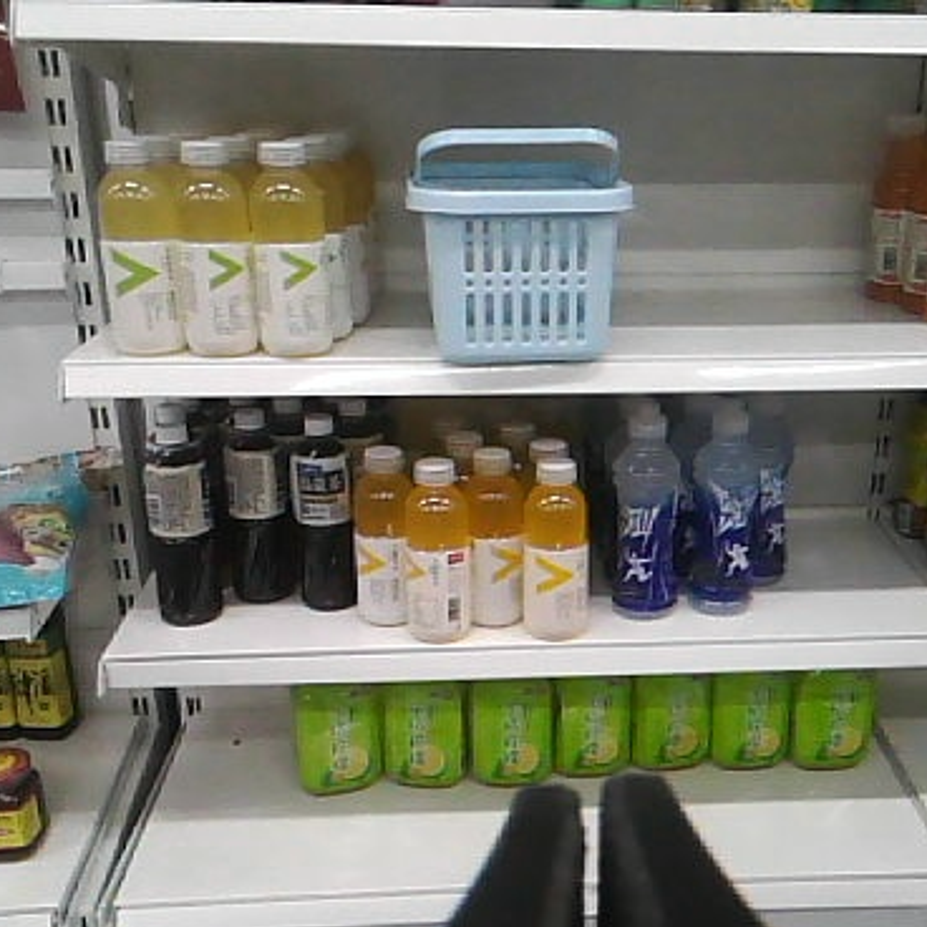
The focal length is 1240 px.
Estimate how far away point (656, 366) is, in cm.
116.4
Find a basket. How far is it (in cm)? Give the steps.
Position in the image: (520, 227)
Edges: (426, 246), (615, 246)
Size in pixels = 615 - 426 = 189 px
Real size ~ 16.5 cm
Depth = focal length * real size / size in pixels = 1240 * 16.5 / 189 = 108.3 cm
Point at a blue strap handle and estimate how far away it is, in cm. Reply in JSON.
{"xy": [479, 137], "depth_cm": 104.0}
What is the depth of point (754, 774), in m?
1.518
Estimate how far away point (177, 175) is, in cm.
110.0
